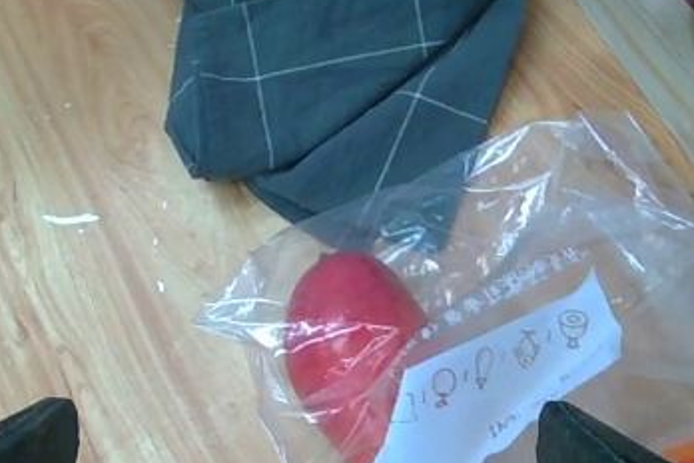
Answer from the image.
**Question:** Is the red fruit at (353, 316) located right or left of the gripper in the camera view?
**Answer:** right

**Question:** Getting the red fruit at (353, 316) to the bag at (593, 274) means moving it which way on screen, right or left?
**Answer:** right

